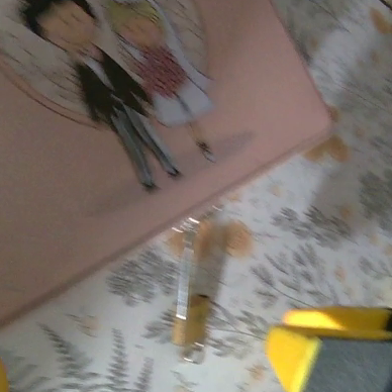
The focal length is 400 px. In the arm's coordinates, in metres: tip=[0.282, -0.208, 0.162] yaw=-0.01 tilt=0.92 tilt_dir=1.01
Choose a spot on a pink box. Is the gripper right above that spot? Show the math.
Pink box: pixel (21, 156)
Where the gripper would land: (46, 359)
Error right in the image ≈ -0.037 m
Error up in the image ≈ 0.073 m
Image right, in the arm's axes = (cos(yaw), sin(yaw)) = (cos(-0.01), sin(-0.01)) = (1.000, -0.010)
Image up, in the arm's axes = (-sin(yaw), cos(yaw)) = (0.010, 1.000)
Move = error right × image right + error up × image up = -0.037 × (1.000, -0.010) + 0.073 × (0.010, 1.000) = (-0.036, 0.073) m
Goal = tip + move = (0.282, -0.208) + (-0.036, 0.073) = (0.246, -0.135) m
Length of the move = √((-0.036)² + 0.073²) = 0.081 m
Lined up (within 0.02 m)? 0.081 ≥ 0.02, so no
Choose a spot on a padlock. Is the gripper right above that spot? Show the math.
Padlock: pixel (194, 323)
Where the gripper would land: (46, 359)
Error right in the image ≈ 0.095 m
Error up in the image ≈ 0.021 m
Image right, in the arm's axes = (cos(yaw), sin(yaw)) = (cos(-0.01), sin(-0.01)) = (1.000, -0.010)
Image up, in the arm's axes = (-sin(yaw), cos(yaw)) = (0.010, 1.000)
Move = error right × image right + error up × image up = 0.095 × (1.000, -0.010) + 0.021 × (0.010, 1.000) = (0.095, 0.020) m
Goal = tip + move = (0.282, -0.208) + (0.095, 0.020) = (0.377, -0.188) m
Length of the move = √(0.095² + 0.020²) = 0.097 m
Lined up (within 0.02 m)? 0.097 ≥ 0.02, so no
